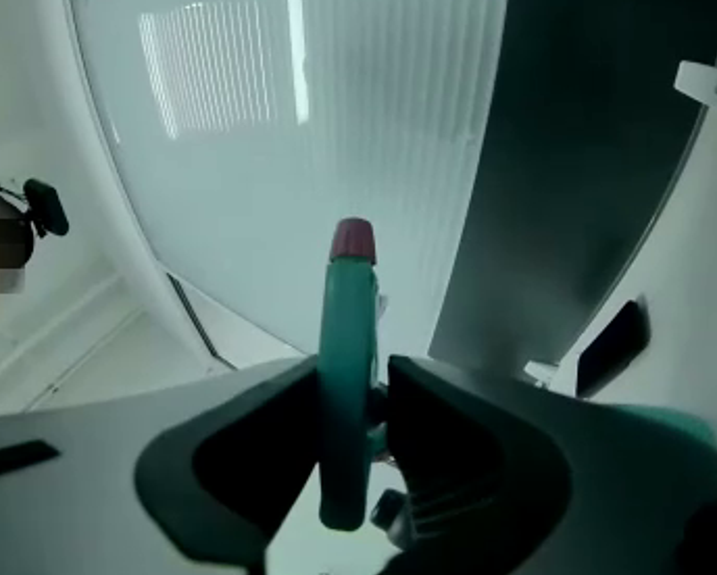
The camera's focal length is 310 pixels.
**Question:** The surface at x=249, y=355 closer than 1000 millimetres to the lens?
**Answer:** no

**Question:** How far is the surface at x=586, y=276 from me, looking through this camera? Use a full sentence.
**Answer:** Along the camera's viewing axis, the surface at x=586, y=276 is 405 millimetres out.

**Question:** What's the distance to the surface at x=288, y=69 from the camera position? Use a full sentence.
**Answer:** In camera coordinates, the surface at x=288, y=69 has a depth of 450 millimetres.

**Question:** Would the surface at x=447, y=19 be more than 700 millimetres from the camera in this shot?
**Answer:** no

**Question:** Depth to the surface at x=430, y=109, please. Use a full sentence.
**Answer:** The camera depth at the surface at x=430, y=109 is 397 millimetres.

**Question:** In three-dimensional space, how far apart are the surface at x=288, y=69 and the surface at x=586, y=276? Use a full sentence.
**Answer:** The distance of the surface at x=288, y=69 from the surface at x=586, y=276 is about 587 millimetres.

